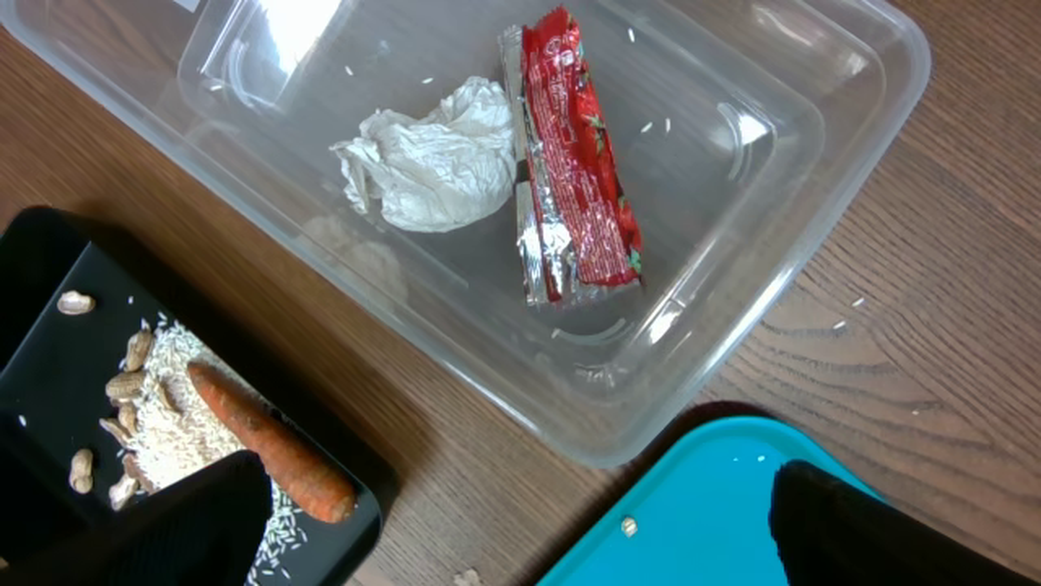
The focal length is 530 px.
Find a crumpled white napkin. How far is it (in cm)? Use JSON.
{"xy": [426, 157], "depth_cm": 24.7}
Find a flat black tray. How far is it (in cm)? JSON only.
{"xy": [57, 318], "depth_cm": 33.1}
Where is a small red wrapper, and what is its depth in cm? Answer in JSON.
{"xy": [571, 163], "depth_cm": 23.8}
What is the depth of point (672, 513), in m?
0.290
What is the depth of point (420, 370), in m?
0.307
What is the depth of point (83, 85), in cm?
30.7
